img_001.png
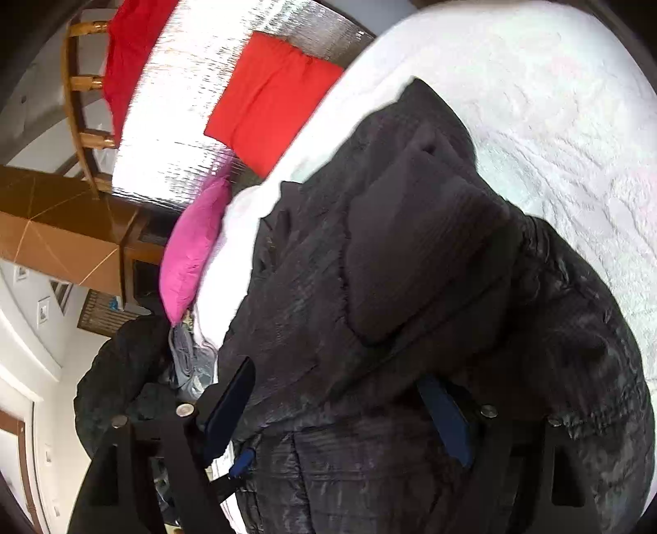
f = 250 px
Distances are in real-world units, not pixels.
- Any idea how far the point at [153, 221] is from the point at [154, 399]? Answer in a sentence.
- Measured in 3D, the distance from the point at [153, 221] to the point at [154, 399] is 72.3 cm.
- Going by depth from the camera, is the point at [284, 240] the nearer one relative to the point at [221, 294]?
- Yes
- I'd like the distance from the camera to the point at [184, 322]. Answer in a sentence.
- The estimated depth of the point at [184, 322] from the camera is 72.7 cm.
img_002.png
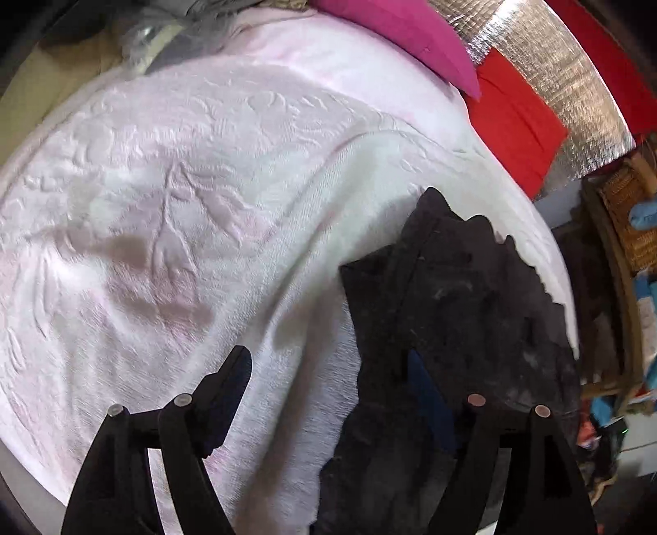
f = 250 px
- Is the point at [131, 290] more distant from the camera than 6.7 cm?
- Yes
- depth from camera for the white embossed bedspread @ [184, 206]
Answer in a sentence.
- The depth at the white embossed bedspread @ [184, 206] is 15.3 cm.
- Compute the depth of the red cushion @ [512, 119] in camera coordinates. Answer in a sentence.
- The camera sees the red cushion @ [512, 119] at a depth of 45.9 cm.
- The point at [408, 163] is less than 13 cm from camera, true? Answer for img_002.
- No
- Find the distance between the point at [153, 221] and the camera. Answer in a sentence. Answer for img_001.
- The distance between the camera and the point at [153, 221] comes out to 86.7 cm.
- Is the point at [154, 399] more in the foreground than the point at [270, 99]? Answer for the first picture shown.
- No
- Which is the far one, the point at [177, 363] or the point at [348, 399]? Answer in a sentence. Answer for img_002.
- Comparing the point at [348, 399] and the point at [177, 363], the more distant object is the point at [348, 399].
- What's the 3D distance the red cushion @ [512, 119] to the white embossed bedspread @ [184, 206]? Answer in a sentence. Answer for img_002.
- distance from the red cushion @ [512, 119] to the white embossed bedspread @ [184, 206] is roughly 81.3 cm
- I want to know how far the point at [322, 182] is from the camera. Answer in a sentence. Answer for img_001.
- The depth at the point at [322, 182] is 26.3 cm.
